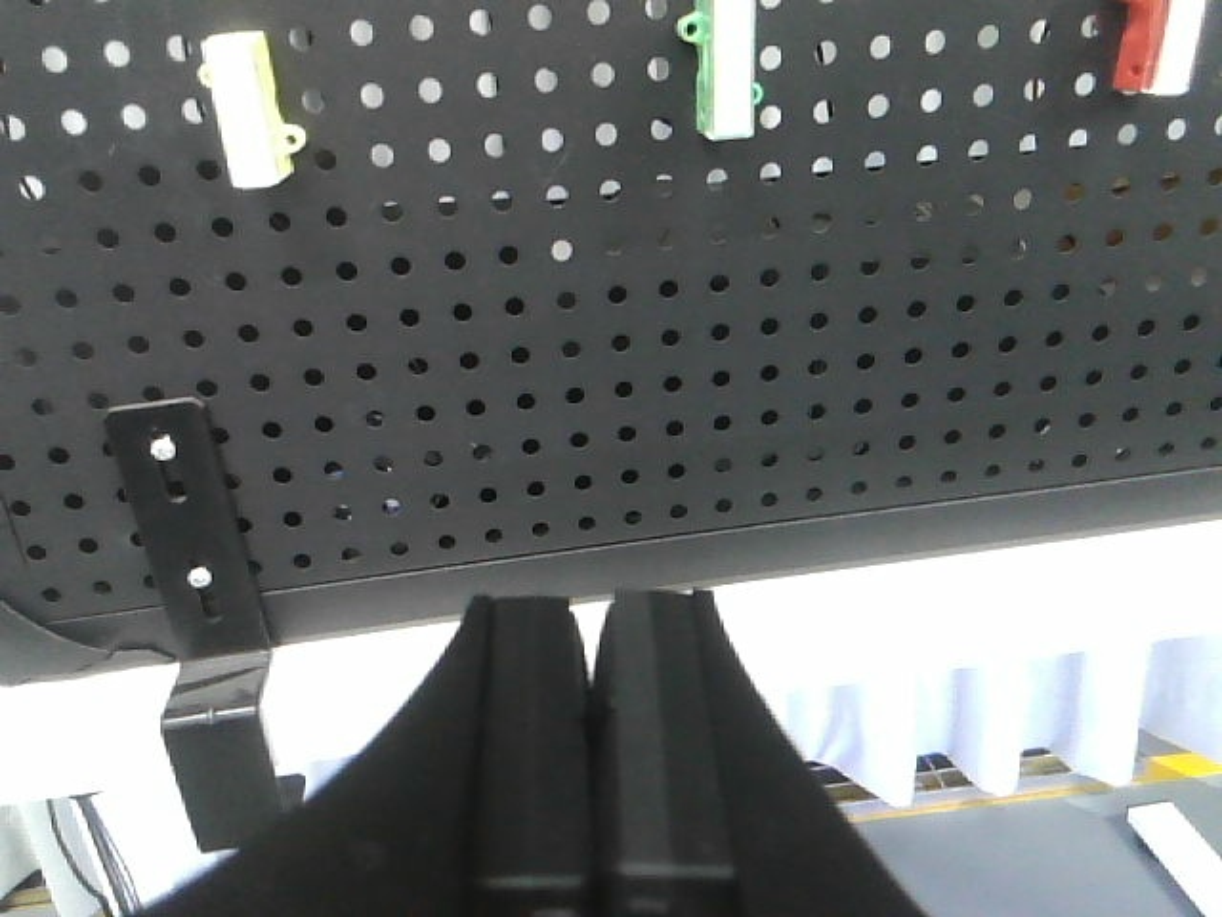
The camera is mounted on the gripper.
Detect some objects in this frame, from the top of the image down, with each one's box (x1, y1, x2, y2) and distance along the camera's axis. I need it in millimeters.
black perforated metal panel: [0, 0, 1222, 623], 282 mm
red and white clip: [1113, 0, 1209, 96], 260 mm
green and white clip: [676, 0, 762, 141], 244 mm
yellow plastic clip: [199, 31, 307, 189], 236 mm
black metal bracket: [107, 399, 284, 852], 285 mm

